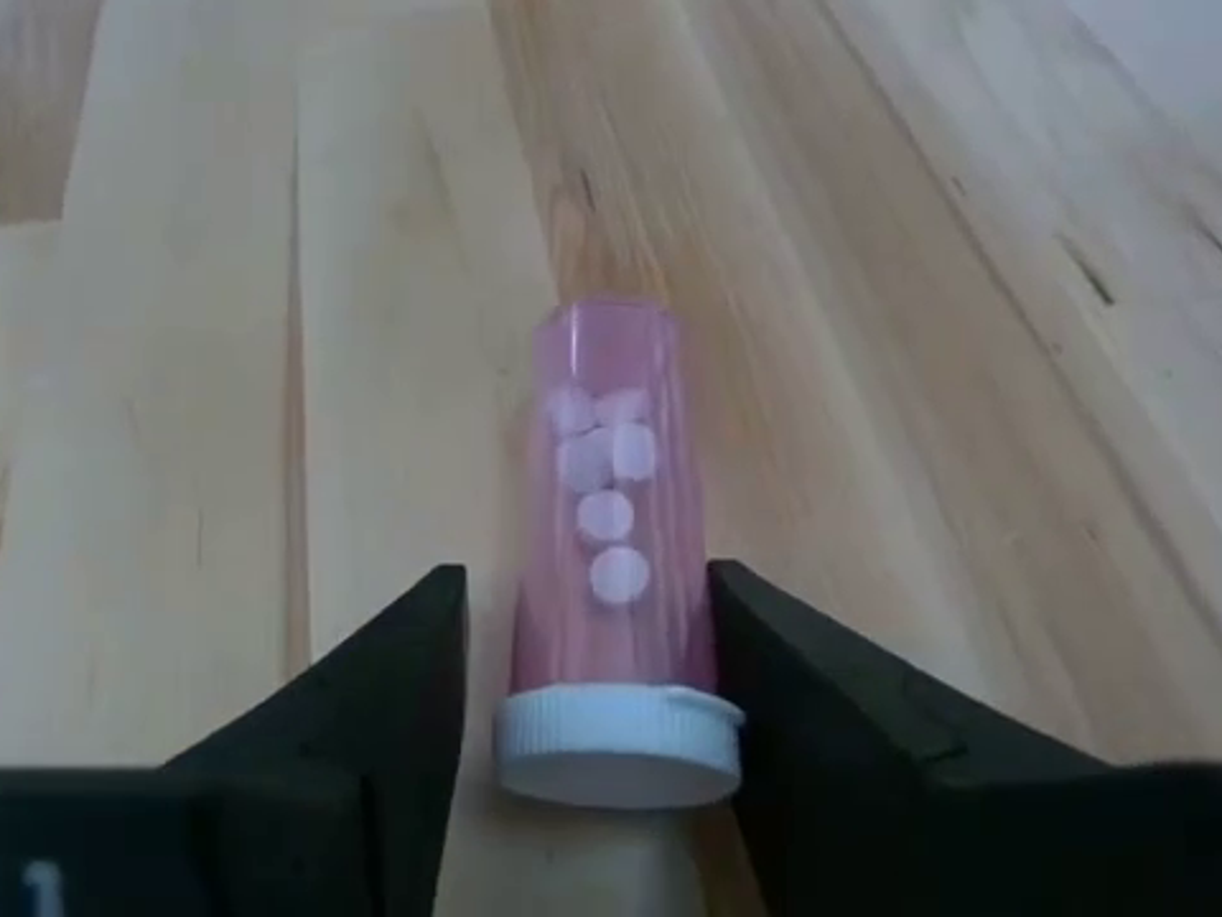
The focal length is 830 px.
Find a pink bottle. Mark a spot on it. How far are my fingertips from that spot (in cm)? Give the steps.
Where the fingertips would meet: pixel (582, 604), depth ~ 10.9 cm
Pink bottle: pixel (619, 739), depth ~ 8.7 cm
Forward = object depth - fingertip depth = 8.7 - 10.9 = -2.2 cm
Right of the fingertips ~ 0.2 cm
Down from the fingertips ~ 1.1 cm
Straight-line distance = sqrt(forward**2 + right**2 + down**2) = sqrt((-2.2)**2 + 0.2**2 + 1.1**2) = 2.5 cm
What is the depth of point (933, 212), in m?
0.14
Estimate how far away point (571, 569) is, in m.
0.10
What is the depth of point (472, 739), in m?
0.10
